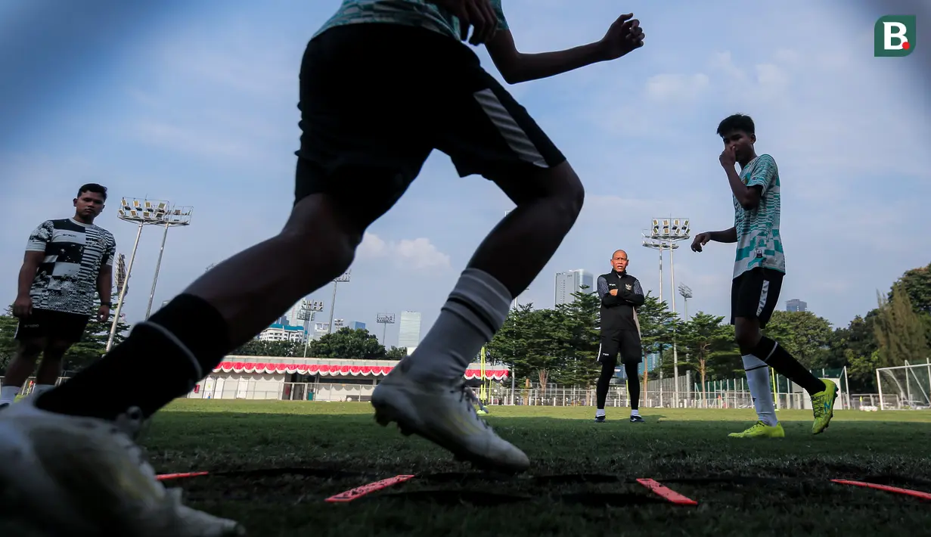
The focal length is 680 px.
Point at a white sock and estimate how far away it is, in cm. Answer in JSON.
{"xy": [460, 327], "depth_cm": 118.6}
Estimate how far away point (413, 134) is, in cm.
119.3
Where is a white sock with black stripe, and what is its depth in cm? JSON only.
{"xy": [760, 388], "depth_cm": 339.3}
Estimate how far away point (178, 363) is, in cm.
87.8
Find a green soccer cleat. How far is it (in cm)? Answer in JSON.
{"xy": [761, 432], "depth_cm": 303.0}
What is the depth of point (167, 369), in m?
0.868
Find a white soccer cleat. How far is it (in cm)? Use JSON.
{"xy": [444, 420], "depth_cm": 112.8}
